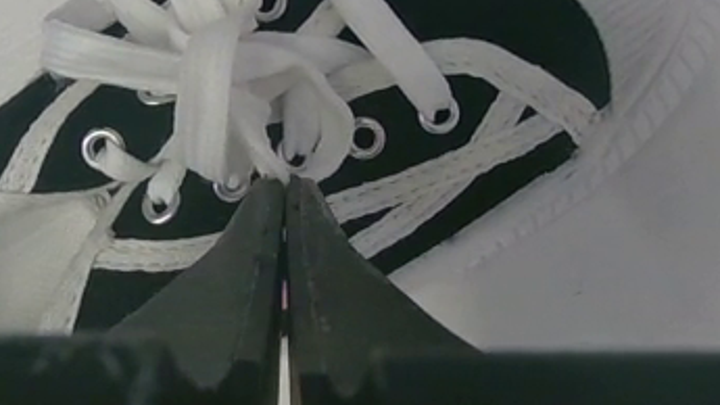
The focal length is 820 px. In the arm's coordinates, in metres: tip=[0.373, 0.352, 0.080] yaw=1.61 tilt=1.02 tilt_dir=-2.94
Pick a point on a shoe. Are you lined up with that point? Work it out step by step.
Shoe: pixel (445, 32)
Spot straight below the gripper: (349, 201)
Offset right in the picture ≈ 0.028 m
Offset up in the picture ≈ 0.034 m
Picture right, in the arm's axes = (cos(yaw), sin(yaw)) = (cos(1.61), sin(1.61)) = (-0.039, 0.999)
Picture up, in the arm's axes = (-sin(yaw), cos(yaw)) = (-0.999, -0.039)
Move = offset right × picture right + offset up × picture up = 0.028 × (-0.039, 0.999) + 0.034 × (-0.999, -0.039) = (-0.035, 0.027) m
Target = tip + move = (0.373, 0.352) + (-0.035, 0.027) = (0.338, 0.379) m
Length of the move = √((-0.035)² + 0.027²) = 0.044 m
Lined up (within 0.02 m)? 0.044 ≥ 0.02, so no
